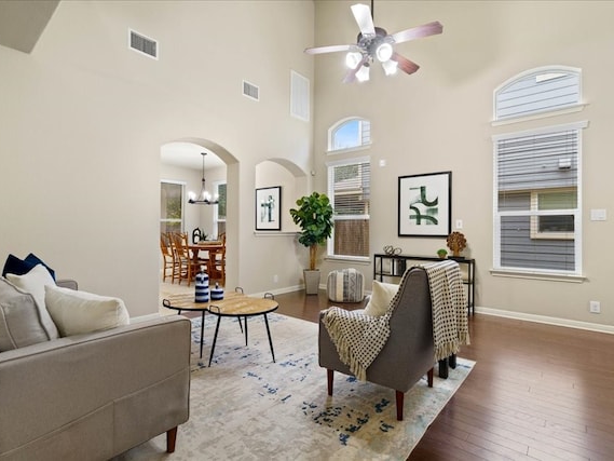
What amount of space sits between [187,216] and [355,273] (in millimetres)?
6580

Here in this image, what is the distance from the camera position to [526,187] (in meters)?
4.46

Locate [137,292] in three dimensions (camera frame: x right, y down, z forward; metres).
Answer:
(-2.05, 0.75, 4.20)

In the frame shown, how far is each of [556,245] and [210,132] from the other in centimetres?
481

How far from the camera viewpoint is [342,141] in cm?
645

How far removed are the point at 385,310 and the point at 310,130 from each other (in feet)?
16.7

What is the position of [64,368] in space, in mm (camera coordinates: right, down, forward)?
(-955, 543, 1367)

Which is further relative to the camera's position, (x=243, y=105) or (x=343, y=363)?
(x=243, y=105)

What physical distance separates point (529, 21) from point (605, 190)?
7.81 ft

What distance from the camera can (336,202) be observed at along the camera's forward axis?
6.50m

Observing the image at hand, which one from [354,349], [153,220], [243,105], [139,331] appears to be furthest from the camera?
[243,105]

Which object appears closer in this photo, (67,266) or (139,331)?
(139,331)

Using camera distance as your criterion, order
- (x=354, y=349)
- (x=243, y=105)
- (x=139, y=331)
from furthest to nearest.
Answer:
(x=243, y=105)
(x=354, y=349)
(x=139, y=331)

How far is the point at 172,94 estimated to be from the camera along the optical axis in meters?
4.48

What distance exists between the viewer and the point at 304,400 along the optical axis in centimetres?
237

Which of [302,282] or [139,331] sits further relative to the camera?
[302,282]

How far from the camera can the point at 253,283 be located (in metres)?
5.64

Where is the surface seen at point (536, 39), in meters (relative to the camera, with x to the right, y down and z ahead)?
(2.95, -2.45, 4.37)

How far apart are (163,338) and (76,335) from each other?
14.2 inches

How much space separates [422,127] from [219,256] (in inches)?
204

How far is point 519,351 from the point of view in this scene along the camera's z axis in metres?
3.31

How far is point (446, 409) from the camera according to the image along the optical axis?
88.4 inches

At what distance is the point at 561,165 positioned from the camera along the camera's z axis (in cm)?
422
